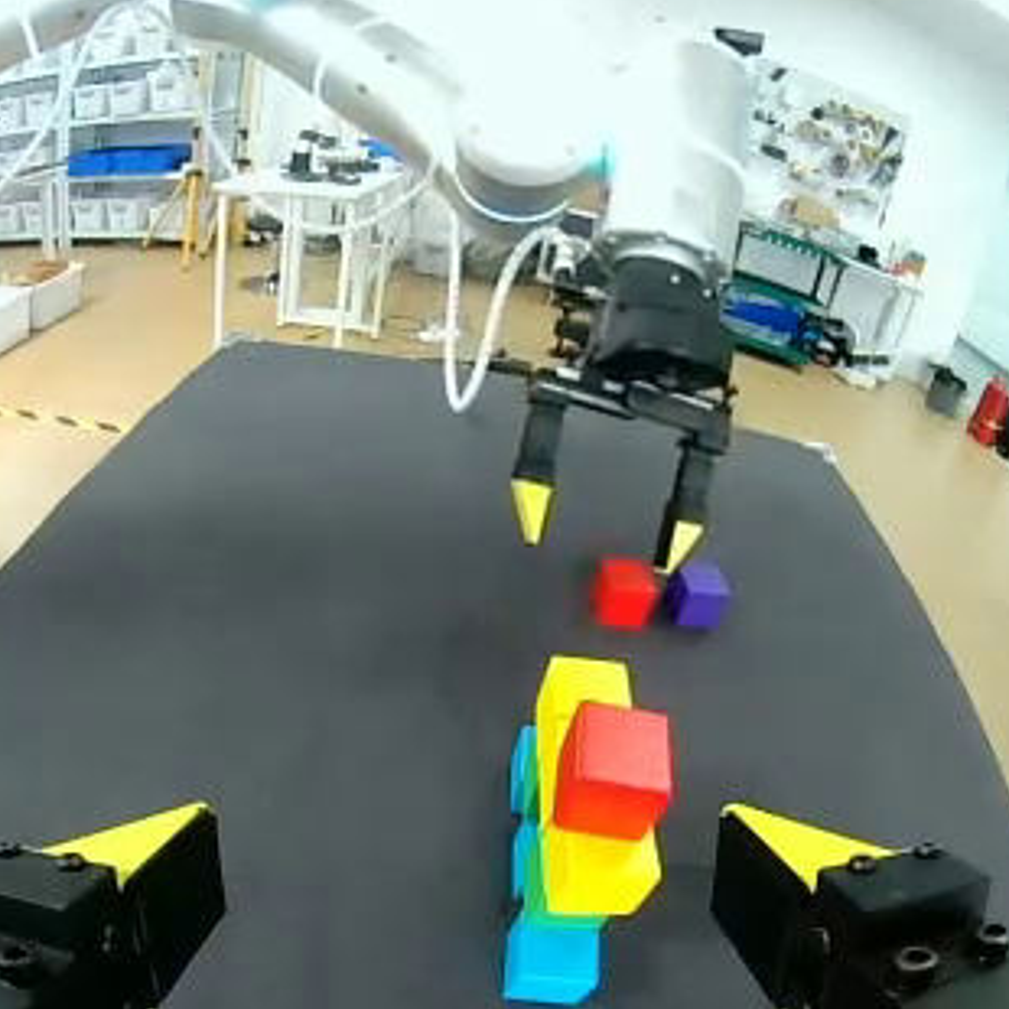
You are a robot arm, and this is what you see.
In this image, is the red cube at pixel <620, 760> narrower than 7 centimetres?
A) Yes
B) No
A)
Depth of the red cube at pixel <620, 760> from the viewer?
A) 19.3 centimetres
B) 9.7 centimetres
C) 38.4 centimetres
A)
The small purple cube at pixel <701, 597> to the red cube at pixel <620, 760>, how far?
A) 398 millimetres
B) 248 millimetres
B)
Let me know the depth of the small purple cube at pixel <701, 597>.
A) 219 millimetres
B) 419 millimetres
B)
